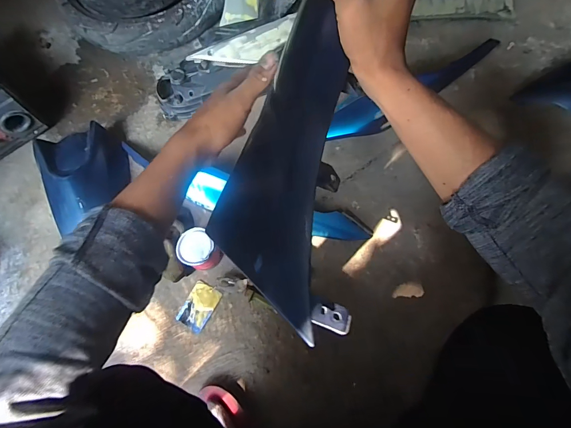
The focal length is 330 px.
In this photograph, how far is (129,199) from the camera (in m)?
0.284

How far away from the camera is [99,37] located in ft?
2.657

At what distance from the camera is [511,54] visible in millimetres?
828

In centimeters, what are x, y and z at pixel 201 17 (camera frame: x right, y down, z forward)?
(-21.2, -49.6, 82.5)

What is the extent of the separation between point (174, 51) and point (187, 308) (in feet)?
2.218

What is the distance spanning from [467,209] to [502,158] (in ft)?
0.154

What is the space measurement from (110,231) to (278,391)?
1.567 ft

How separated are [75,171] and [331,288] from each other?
0.568 metres

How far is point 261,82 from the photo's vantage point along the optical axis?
0.323 meters

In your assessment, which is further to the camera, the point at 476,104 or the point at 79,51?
the point at 79,51

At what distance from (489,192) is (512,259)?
59 millimetres

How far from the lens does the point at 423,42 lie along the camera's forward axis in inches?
33.37

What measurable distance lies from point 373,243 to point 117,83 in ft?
2.466

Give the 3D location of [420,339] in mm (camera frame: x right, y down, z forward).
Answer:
(245, 229, 622)

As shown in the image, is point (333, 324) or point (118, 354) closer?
point (333, 324)

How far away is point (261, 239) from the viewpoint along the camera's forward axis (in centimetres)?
23.6

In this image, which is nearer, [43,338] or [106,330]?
[43,338]

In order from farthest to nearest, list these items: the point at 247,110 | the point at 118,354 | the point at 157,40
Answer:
the point at 157,40, the point at 118,354, the point at 247,110

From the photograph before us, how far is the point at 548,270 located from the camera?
257 mm

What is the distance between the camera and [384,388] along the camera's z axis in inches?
23.07

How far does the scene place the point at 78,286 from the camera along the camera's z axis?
237mm

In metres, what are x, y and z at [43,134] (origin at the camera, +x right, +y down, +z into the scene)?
(-0.591, -0.195, 0.792)

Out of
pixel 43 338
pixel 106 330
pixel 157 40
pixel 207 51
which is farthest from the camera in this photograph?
pixel 157 40
